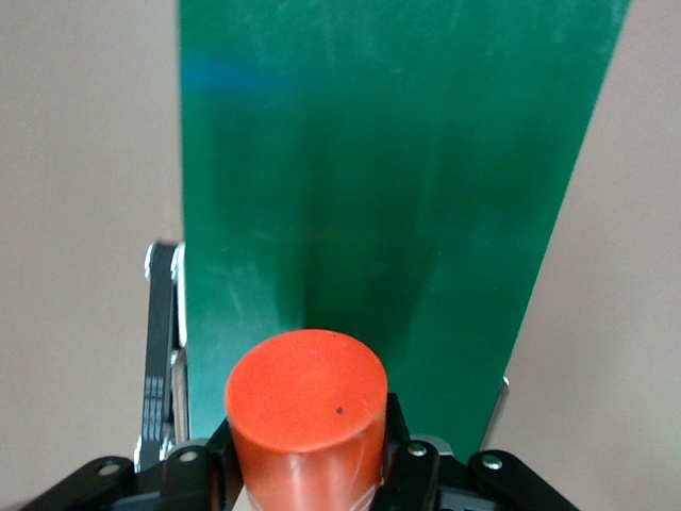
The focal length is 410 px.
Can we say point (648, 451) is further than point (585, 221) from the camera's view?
Yes

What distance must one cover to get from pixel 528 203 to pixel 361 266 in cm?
7.0

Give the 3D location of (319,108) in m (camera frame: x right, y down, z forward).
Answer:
(-0.008, -0.054, 0.145)

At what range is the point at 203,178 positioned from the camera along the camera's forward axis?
153 millimetres

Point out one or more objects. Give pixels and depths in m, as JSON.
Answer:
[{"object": "orange cylinder", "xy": [306, 410], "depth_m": 0.102}]

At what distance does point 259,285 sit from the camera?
17.1cm

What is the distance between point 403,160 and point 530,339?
18.2 cm

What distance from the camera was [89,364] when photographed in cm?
26.6

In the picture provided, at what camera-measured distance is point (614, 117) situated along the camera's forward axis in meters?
0.221

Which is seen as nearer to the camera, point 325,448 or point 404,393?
point 325,448

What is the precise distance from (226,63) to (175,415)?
0.163m

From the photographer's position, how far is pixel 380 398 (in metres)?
0.112

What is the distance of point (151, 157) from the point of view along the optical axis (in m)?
0.217

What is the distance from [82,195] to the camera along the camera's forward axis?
0.733ft

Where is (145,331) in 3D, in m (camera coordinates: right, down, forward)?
(-0.125, 0.045, 0.258)

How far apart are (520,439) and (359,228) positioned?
24.3 cm

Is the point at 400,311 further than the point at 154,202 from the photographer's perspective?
No

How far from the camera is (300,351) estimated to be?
12.1 centimetres
